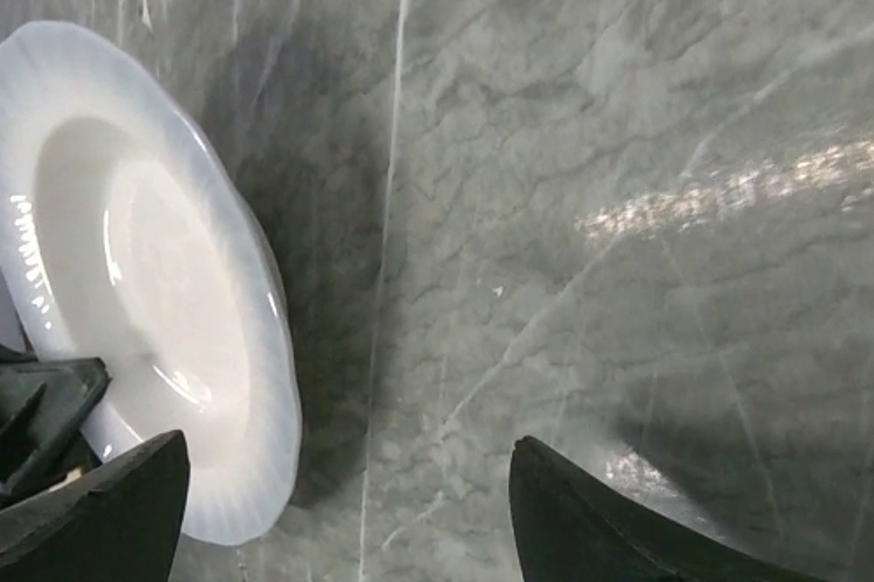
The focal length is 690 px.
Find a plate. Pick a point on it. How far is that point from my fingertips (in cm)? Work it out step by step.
Where the fingertips would meet: at (343, 452), depth ≈ 14.9 cm
Plate: at (135, 257), depth ≈ 30.7 cm
Forward = object depth - fingertip depth = 30.7 - 14.9 = 15.8 cm
Right of the fingertips ≈ -9.9 cm
Down from the fingertips ≈ -6.7 cm
Total distance = √(forward² + right² + down²) = √(15.8² + (-9.9)² + (-6.7)²) = 19.8 cm
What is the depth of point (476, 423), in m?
0.188
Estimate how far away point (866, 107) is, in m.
0.103
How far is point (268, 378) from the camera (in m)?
0.219
